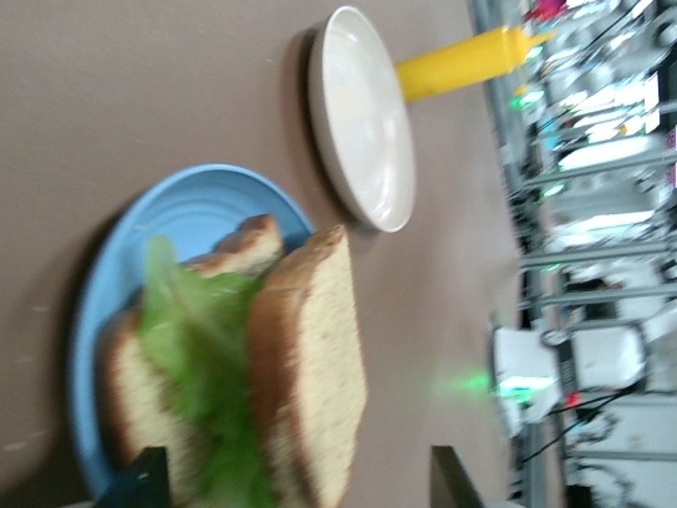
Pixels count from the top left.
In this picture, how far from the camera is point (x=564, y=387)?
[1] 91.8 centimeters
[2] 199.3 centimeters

[1] 91.8 centimeters

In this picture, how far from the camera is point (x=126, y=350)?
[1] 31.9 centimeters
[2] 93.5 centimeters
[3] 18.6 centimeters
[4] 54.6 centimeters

[3] 18.6 centimeters

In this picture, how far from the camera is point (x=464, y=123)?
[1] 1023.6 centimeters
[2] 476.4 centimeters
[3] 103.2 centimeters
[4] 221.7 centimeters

[3] 103.2 centimeters

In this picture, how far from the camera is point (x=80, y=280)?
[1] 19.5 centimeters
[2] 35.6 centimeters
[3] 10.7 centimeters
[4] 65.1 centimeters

[1] 19.5 centimeters

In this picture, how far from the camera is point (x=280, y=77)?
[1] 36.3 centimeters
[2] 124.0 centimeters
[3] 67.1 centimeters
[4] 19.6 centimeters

[1] 36.3 centimeters

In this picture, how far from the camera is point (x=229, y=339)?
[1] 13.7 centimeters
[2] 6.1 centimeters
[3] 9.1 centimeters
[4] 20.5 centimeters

[4] 20.5 centimeters

